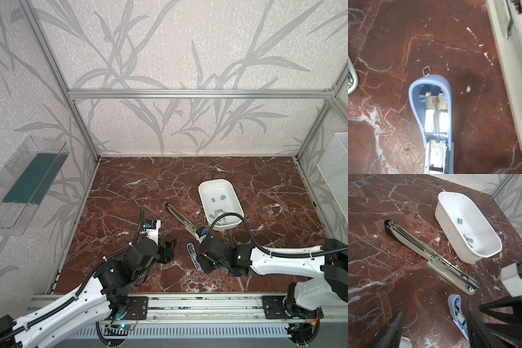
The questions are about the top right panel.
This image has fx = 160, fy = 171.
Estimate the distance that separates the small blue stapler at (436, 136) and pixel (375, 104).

7.8 centimeters

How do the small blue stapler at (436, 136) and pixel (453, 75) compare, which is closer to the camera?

the small blue stapler at (436, 136)

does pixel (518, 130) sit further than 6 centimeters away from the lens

yes

